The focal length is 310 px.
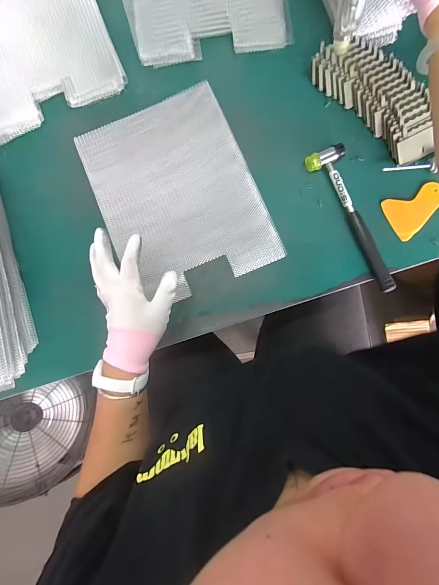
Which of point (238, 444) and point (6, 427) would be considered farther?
point (6, 427)

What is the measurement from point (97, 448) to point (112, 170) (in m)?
0.41

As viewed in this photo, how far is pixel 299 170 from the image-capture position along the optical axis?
0.50 m

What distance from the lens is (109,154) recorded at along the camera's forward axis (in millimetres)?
498

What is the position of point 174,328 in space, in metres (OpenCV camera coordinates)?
(-0.071, 0.055, 0.480)

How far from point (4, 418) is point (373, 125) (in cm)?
114.4

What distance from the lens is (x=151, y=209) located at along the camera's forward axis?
1.623 feet

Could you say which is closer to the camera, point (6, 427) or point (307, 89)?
point (307, 89)

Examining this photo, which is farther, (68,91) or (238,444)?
(68,91)

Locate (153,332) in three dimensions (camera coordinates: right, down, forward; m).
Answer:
(-0.082, 0.049, 0.385)

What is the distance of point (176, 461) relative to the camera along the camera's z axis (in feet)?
0.97

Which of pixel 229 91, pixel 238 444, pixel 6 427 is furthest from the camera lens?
pixel 6 427

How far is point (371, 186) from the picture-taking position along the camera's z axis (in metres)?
0.50

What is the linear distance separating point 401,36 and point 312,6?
159 millimetres

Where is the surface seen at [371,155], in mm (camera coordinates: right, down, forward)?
(249, -225, 488)

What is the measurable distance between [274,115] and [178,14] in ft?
0.78

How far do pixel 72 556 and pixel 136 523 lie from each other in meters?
0.06

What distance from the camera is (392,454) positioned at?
22.2 centimetres

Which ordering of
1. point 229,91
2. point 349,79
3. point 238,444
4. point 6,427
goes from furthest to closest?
point 6,427, point 229,91, point 349,79, point 238,444

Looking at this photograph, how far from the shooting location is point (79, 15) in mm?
504

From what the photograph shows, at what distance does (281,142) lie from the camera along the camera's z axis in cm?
50.8

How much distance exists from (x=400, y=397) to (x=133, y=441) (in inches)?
12.35

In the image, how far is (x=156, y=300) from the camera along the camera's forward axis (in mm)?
387
